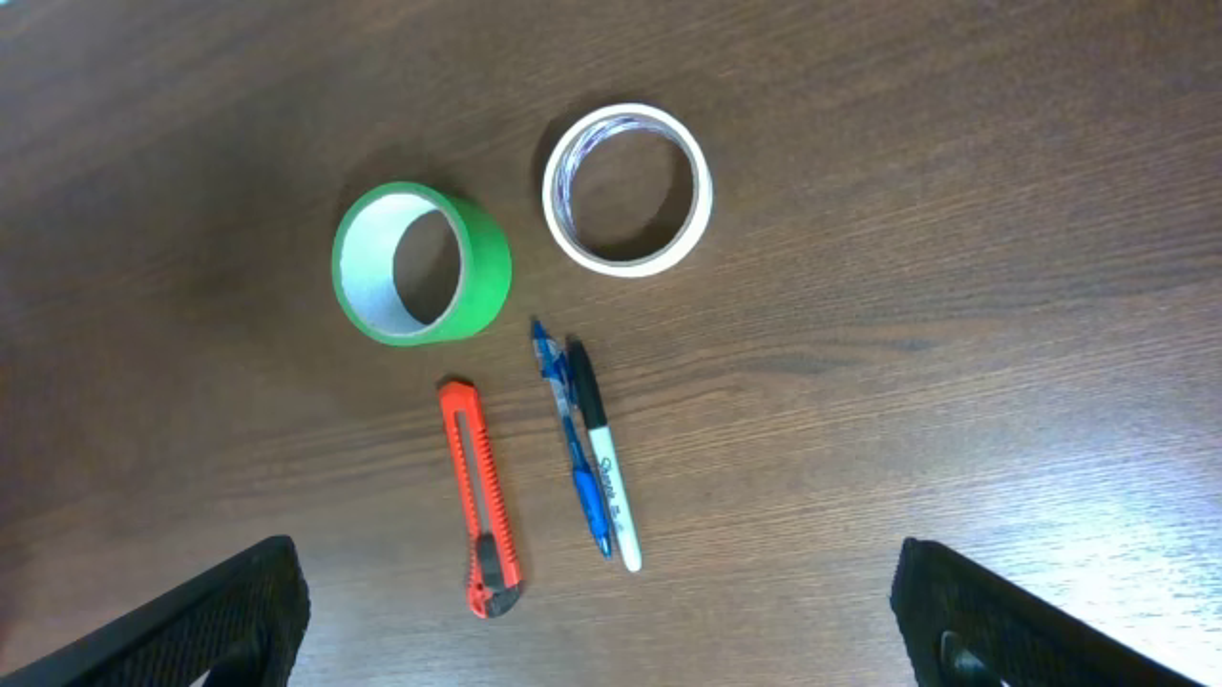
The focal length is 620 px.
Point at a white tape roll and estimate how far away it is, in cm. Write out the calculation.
Location: (613, 121)
Opposite edges: (628, 104), (628, 275)
Apparent size = 275 − 104 = 171 px
Real size ≈ 9.2 cm
Depth = focal length × real size / apparent size = 620 × 9.2 / 171 = 33.4 cm
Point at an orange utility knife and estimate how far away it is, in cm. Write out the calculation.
Location: (493, 575)
Opposite edges: (466, 382), (498, 615)
Apparent size = √((498 − 466)² + (615 − 382)²) = 235 px
Real size ≈ 14.6 cm
Depth = focal length × real size / apparent size = 620 × 14.6 / 235 = 38.5 cm
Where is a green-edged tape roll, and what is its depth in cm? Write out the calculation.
Location: (375, 226)
Opposite edges: (333, 263), (510, 263)
Apparent size = 510 − 333 = 177 px
Real size ≈ 10.0 cm
Depth = focal length × real size / apparent size = 620 × 10.0 / 177 = 35.0 cm
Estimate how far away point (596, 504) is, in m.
0.36
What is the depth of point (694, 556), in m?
0.36
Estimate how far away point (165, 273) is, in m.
0.45
